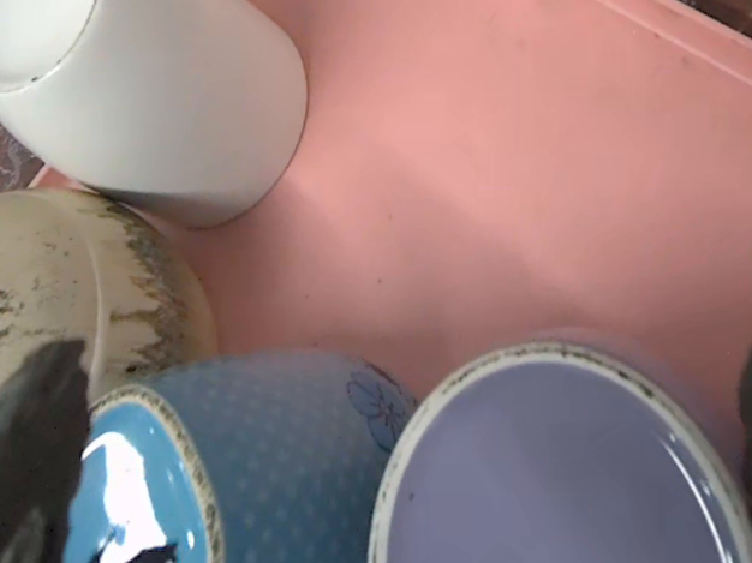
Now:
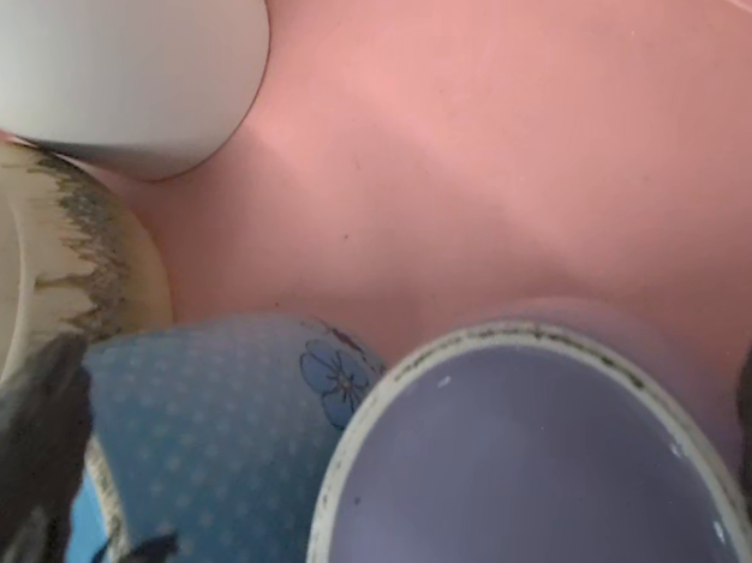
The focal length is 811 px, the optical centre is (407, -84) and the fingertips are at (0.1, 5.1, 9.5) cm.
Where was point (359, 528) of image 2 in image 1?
[414, 520]
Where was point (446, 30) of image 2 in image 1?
[469, 93]
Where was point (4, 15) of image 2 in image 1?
[88, 75]
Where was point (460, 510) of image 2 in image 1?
[501, 503]
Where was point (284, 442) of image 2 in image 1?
[338, 457]
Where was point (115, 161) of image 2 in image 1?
[168, 209]
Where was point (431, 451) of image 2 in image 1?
[475, 455]
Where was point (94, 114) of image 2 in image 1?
[158, 166]
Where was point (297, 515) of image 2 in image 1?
[353, 515]
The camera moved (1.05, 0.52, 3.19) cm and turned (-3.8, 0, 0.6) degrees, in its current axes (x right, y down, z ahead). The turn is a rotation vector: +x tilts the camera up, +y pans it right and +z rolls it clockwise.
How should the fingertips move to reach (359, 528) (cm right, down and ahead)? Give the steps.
Match in image 1: (414, 520)
Lens distortion: small
With the camera's turn undone = (414, 520) rotated by (3.8, 0, -0.6) degrees = (419, 440)
Shift in y = 440 - 528 = -88 px
Pixels from centre = 440 - (-84) = 524 px
Depth = (focal length * move down - pixels from centre * move ahead) / shift = (811 * 0.52 - 524 * 3.19) / (-88) = (421.72 - 1671.56) / (-88) = -1249.84 / (-88) = 14.2 cm
Right of the camera ~ -0.8 cm
Down from the camera ~ 10.0 cm
Offset = (right, down, depth) - fingertips = (-0.8, 10.0, 14.2) - (0.1, 5.1, 9.5) = (-0.9, 4.9, 4.7) cm
Between the fingers? no
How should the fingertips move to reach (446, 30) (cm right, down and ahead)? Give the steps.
Match in image 1: (469, 93)
Lens distortion: small
With the camera's turn undone = (469, 93) rotated by (3.8, 0, -0.6) degrees = (470, 37)
Shift in x = 470 - 446 = 24 px
Pixels from centre = 470 - 407 = 63 px
Depth = (focal length * move right - pixels from centre * move ahead) / shift = (811 * 1.05 - 63 * 3.19) / 24 = (851.55 - 200.97) / 24 = 650.58 / 24 = 27.1 cm
Right of the camera ~ 1.3 cm
Down from the camera ~ 3.6 cm
Offset = (right, down, depth) - fingertips = (1.3, 3.6, 27.1) - (0.1, 5.1, 9.5) = (1.2, -1.5, 17.6) cm
Between the fingers? no
